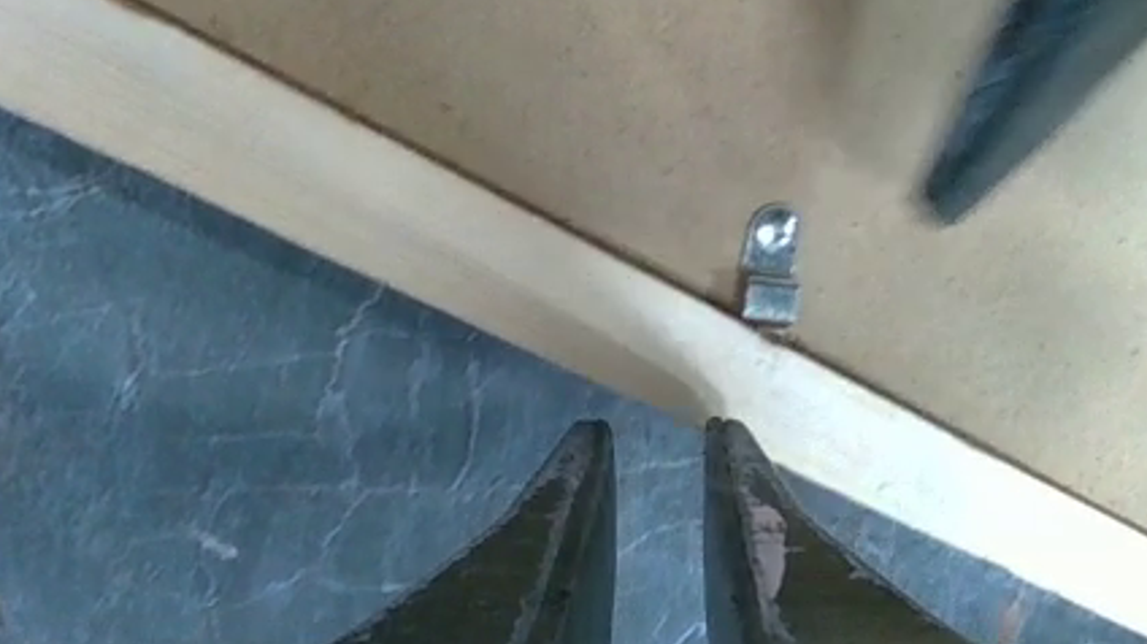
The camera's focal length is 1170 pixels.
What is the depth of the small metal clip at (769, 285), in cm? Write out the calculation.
Actual size ≈ 1.7 cm
Opposite edges: (769, 204), (769, 331)
Size in the image = 331 − 204 = 127 px
Distance = focal length × actual size / size in the image = 1170 × 1.7 / 127 = 15.7 cm
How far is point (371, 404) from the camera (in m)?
0.153
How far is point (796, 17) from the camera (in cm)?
14.9
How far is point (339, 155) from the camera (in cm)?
12.4
